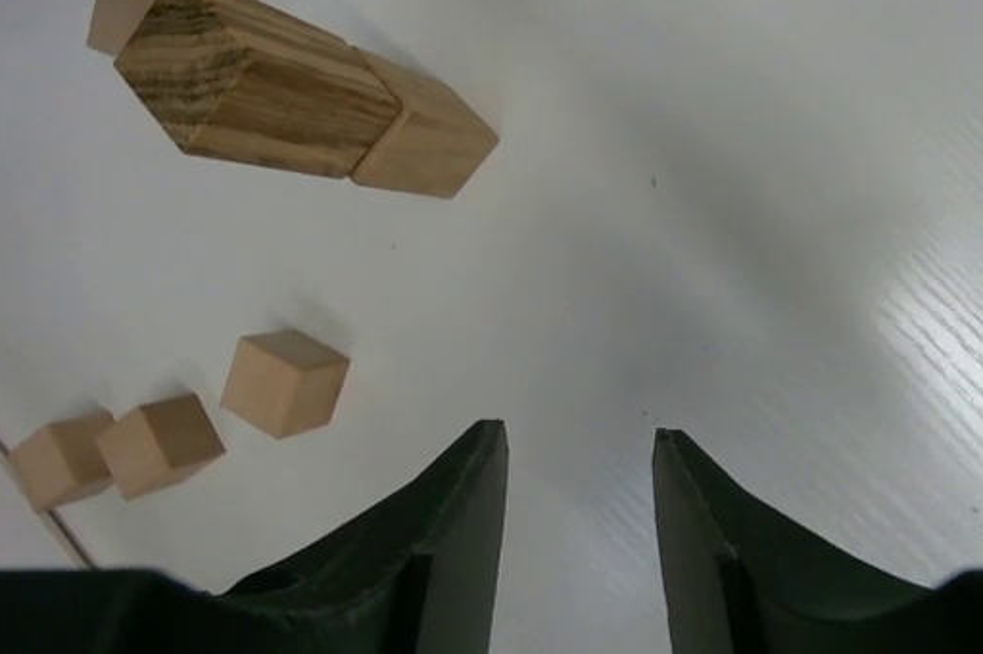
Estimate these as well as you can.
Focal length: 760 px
1. A robot ignoring depth compares the image sizes of the small light tan wooden cube @ x=287, y=378 and the tan wood block @ x=248, y=85. Would it overestimate or underestimate the true size of the tan wood block @ x=248, y=85 relative to the small light tan wooden cube @ x=287, y=378?
overestimate
2. With a depth crop keeping only points farther than some threshold, which of the small light tan wooden cube @ x=287, y=378 or the tan wood block @ x=248, y=85 could be kept while the other is removed?
the small light tan wooden cube
3. Tearing strips off a print of this image starting at its bottom, which of the small light tan wooden cube @ x=287, y=378 or the tan wood block @ x=248, y=85 is torn away first?
the small light tan wooden cube
4. Judging by the camera image, is 'the gripper is not to the left of the small light tan wooden cube @ x=287, y=378' true or false?
true
